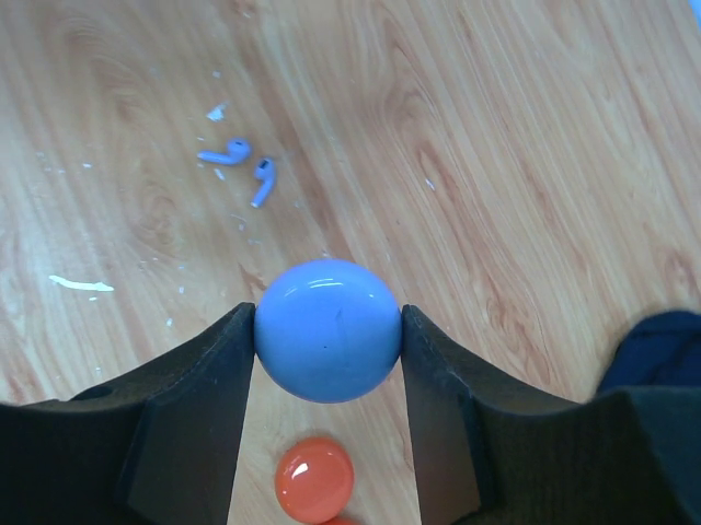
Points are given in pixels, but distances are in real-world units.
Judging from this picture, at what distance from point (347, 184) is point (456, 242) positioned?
0.093 metres

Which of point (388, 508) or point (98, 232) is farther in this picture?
point (388, 508)

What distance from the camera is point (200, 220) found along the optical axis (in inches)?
10.81

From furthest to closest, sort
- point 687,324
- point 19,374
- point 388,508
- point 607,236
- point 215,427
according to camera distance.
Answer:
point 607,236, point 687,324, point 388,508, point 19,374, point 215,427

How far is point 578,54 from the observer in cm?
37.8

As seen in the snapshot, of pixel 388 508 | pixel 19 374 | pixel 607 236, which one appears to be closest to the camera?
pixel 19 374

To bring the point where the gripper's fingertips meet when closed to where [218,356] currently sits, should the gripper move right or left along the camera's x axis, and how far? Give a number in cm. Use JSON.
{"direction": "left", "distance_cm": 2.5}

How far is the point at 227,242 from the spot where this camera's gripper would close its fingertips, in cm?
15.0

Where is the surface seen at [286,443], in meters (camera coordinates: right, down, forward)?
(-0.039, 0.118, 0.272)

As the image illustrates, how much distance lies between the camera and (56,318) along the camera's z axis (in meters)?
0.246

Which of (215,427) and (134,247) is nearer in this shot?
(215,427)

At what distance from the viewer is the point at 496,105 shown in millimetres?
347

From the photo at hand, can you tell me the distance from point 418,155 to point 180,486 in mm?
285

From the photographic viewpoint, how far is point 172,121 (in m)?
0.277

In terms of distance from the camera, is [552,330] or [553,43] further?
[553,43]

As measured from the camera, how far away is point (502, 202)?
337mm

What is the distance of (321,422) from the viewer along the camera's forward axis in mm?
280

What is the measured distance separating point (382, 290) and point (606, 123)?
35.4 centimetres

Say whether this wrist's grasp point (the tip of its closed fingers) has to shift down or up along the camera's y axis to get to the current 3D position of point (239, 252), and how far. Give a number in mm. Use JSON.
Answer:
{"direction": "up", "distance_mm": 25}

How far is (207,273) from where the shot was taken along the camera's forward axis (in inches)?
10.70

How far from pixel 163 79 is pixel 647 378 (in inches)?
16.31

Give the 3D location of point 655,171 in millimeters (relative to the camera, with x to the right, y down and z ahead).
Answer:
(282, -81, 386)

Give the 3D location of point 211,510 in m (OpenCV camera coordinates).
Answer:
(-0.032, 0.059, 0.099)

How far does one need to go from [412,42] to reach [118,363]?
1.018 feet

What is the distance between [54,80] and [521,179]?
13.29 inches

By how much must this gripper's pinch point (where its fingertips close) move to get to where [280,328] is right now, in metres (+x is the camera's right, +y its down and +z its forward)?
(-0.014, 0.001, -0.019)

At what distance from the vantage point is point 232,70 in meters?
0.292
